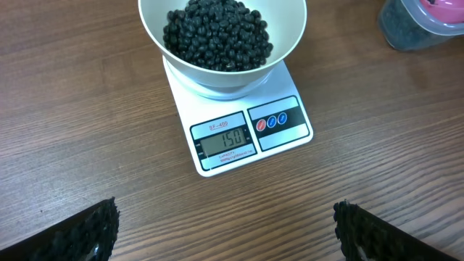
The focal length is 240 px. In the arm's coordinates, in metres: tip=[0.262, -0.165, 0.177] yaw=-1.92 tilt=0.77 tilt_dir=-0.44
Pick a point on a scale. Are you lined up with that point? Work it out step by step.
Scale: pixel (245, 122)
Going straight down, the gripper lands at: (217, 208)
Offset right in the picture: about 0.030 m
Offset up in the picture: about 0.100 m
Picture right, in the arm's axes = (cos(yaw), sin(yaw)) = (cos(-1.92), sin(-1.92)) = (-0.342, -0.940)
Picture up, in the arm's axes = (-sin(yaw), cos(yaw)) = (0.940, -0.342)
Move = offset right * picture right + offset up * picture up = 0.030 * (-0.342, -0.940) + 0.100 * (0.940, -0.342) = (0.084, -0.062) m
Target = tip + move = (0.262, -0.165) + (0.084, -0.062) = (0.346, -0.227) m
Distance to move = sqrt(0.084^2 + (-0.062)^2) = 0.104 m
Lined up (within 0.02 m)? 0.104 >= 0.02, so no
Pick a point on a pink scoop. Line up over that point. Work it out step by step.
Pink scoop: pixel (452, 15)
Going straight down, the gripper lands at: (217, 208)
Offset right in the picture: about 0.295 m
Offset up in the picture: about 0.242 m
Picture right, in the arm's axes = (cos(yaw), sin(yaw)) = (cos(-1.92), sin(-1.92)) = (-0.342, -0.940)
Picture up, in the arm's axes = (-sin(yaw), cos(yaw)) = (0.940, -0.342)
Move = offset right * picture right + offset up * picture up = 0.295 * (-0.342, -0.940) + 0.242 * (0.940, -0.342) = (0.127, -0.360) m
Target = tip + move = (0.262, -0.165) + (0.127, -0.360) = (0.389, -0.525) m
Distance to move = sqrt(0.127^2 + (-0.360)^2) = 0.382 m
Lined up before moving (within 0.02 m)? 0.382 >= 0.02, so no
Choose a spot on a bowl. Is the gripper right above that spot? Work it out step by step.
Bowl: pixel (284, 14)
Going straight down, the gripper lands at: (217, 208)
Offset right in the picture: about 0.071 m
Offset up in the picture: about 0.218 m
Picture right, in the arm's axes = (cos(yaw), sin(yaw)) = (cos(-1.92), sin(-1.92)) = (-0.342, -0.940)
Picture up, in the arm's axes = (-sin(yaw), cos(yaw)) = (0.940, -0.342)
Move = offset right * picture right + offset up * picture up = 0.071 * (-0.342, -0.940) + 0.218 * (0.940, -0.342) = (0.181, -0.141) m
Target = tip + move = (0.262, -0.165) + (0.181, -0.141) = (0.443, -0.306) m
Distance to move = sqrt(0.181^2 + (-0.141)^2) = 0.229 m
Lined up (within 0.02 m)? 0.229 >= 0.02, so no
